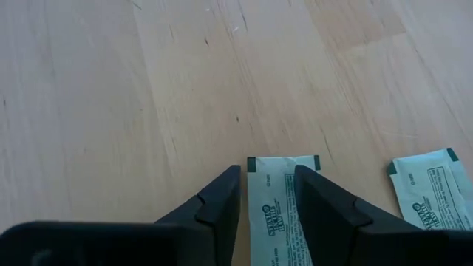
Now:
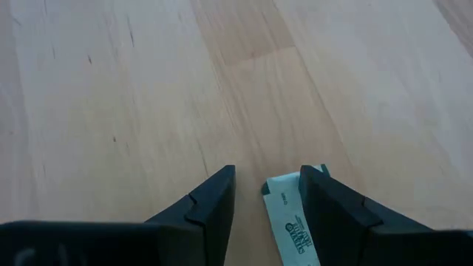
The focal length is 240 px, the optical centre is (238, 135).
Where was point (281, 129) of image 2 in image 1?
[399, 113]
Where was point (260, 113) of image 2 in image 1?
[377, 96]
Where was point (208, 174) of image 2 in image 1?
[330, 154]
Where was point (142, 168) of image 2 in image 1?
[266, 146]
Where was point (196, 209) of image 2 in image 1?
on the gripper
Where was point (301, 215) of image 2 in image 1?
[427, 197]
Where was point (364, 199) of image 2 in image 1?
on the gripper
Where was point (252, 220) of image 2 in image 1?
[377, 201]
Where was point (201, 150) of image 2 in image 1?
[322, 131]
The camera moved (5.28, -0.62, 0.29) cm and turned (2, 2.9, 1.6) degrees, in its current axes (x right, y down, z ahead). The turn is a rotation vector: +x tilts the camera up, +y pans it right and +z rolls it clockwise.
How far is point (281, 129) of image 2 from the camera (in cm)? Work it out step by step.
In image 1: (399, 113)
Lens distortion: small
Corrected for the turn = (399, 113) rotated by (-2, -2.9, -1.6) degrees = (381, 118)
Shift in x = 381 - 281 = 100 px
Pixels from centre = 381 - 238 = 143 px
Depth = (focal length × move right - pixels from centre × move ahead) / shift = (240 × 5.28 - 143 × 0.29) / 100 = (1267.2 - 41.47) / 100 = 1225.73 / 100 = 12.3 cm
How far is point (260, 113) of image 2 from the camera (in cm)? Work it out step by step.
In image 1: (377, 96)
Lens distortion: small
Corrected for the turn = (377, 96) rotated by (-2, -2.9, -1.6) degrees = (360, 102)
Shift in x = 360 - 260 = 100 px
Pixels from centre = 360 - 238 = 122 px
Depth = (focal length × move right - pixels from centre × move ahead) / shift = (240 × 5.28 - 122 × 0.29) / 100 = (1267.2 - 35.38) / 100 = 1231.82 / 100 = 12.3 cm
